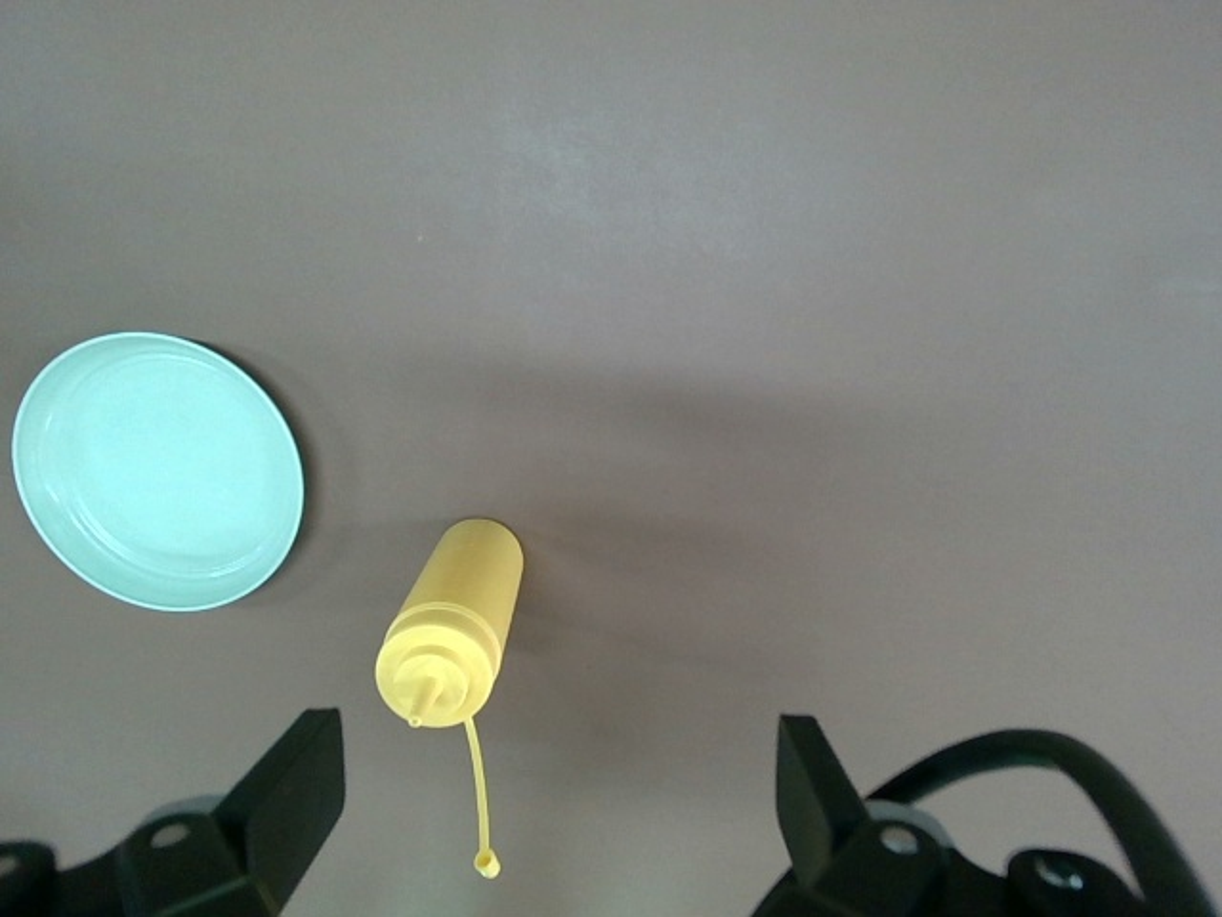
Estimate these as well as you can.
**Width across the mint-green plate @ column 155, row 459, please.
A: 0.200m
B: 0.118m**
A: 0.200m

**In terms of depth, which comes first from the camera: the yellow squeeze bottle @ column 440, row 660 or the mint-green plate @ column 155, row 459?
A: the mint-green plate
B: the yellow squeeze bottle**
B: the yellow squeeze bottle

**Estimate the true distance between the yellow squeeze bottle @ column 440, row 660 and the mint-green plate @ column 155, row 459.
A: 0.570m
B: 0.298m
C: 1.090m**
B: 0.298m

